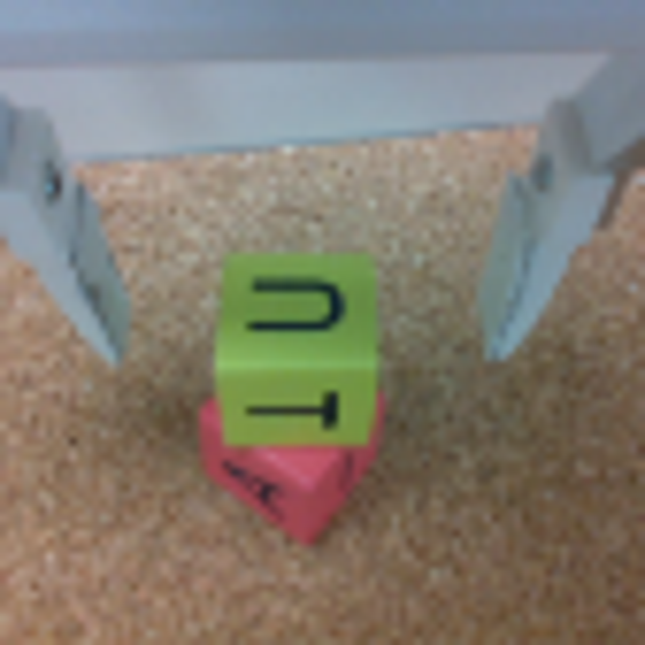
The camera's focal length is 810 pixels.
Where along the depth axis is the yellow block at (303, 349), counting from the camera? (Unit: centimeters)
Answer:
~16.9 cm
Along the viewing direction, how far away is the red cube at (280, 472)? (Unit: centimeters)
Answer:
~19.2 cm
What distance is the spot at (218, 203) from the camera at? (Unit: centimeters)
Answer:
~29.0 cm
hey which is further back, the spot at (334, 410) or the spot at (95, 564)
Answer:
the spot at (95, 564)
Judge whether the spot at (241, 495) lies more than 50 cm away from the camera.
Answer:
nope
So how far is the red cube at (280, 472) from the yellow block at (303, 349)? (Unit: centimeters)
Answer:
~3.8 cm
please estimate depth for the spot at (72, 572)
(Unit: centimeters)
Answer:
~21.2 cm
Find the distance between the spot at (403, 472) and the camera. (Unit: centimeters)
Answer:
~23.0 cm
